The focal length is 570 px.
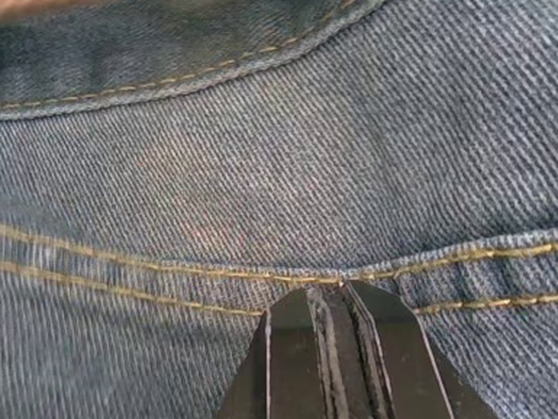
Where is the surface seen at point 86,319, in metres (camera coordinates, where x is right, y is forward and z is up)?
(-0.035, 0.102, -0.020)

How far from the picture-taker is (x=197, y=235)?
0.350ft

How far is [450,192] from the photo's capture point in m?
0.093

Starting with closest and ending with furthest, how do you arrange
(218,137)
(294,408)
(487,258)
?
1. (294,408)
2. (487,258)
3. (218,137)

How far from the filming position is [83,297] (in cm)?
10.3

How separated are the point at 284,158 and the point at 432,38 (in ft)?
0.108

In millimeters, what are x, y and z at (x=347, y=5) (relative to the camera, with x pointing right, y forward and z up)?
(12, 102, 36)

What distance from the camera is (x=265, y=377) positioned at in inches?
2.61

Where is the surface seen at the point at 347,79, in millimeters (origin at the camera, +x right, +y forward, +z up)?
(12, 103, 23)

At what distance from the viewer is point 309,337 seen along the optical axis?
0.073m

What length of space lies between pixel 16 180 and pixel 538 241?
3.86 inches

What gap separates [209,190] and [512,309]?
0.058 metres

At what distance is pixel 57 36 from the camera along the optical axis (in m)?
0.123

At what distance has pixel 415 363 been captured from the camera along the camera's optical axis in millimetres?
67

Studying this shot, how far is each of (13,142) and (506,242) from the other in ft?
0.321

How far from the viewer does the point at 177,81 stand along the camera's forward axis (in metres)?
0.114

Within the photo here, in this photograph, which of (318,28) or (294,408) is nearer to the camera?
(294,408)

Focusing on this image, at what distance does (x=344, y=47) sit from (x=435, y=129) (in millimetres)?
23

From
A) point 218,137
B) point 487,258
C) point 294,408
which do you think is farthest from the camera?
point 218,137

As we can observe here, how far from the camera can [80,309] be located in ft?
0.336

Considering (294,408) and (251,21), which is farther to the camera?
(251,21)

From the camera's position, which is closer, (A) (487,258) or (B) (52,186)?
(A) (487,258)

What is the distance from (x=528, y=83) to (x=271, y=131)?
4.5 centimetres
